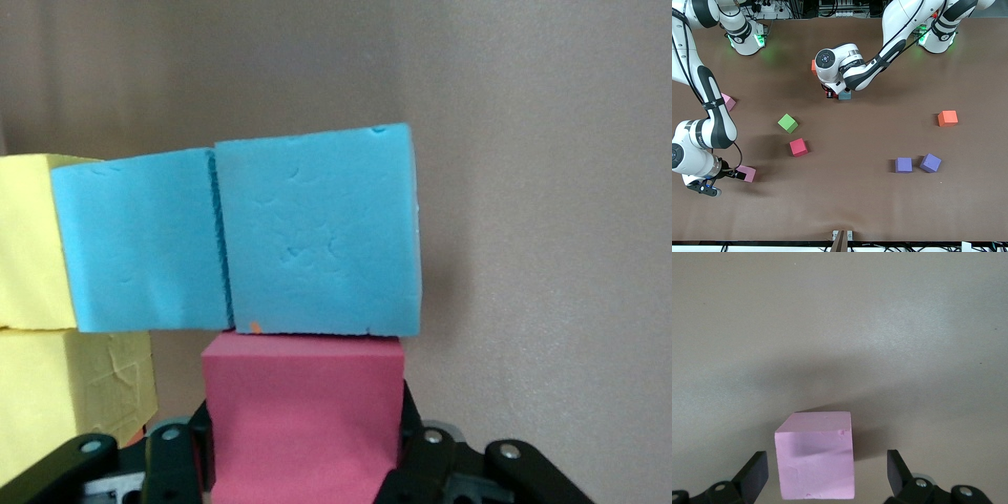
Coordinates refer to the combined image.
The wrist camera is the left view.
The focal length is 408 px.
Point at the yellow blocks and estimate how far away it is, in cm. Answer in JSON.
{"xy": [42, 316], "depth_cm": 14.6}
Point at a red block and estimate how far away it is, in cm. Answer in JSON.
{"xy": [302, 416], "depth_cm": 12.1}
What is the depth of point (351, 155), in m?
0.111
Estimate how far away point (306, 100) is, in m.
0.171
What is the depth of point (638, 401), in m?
0.161
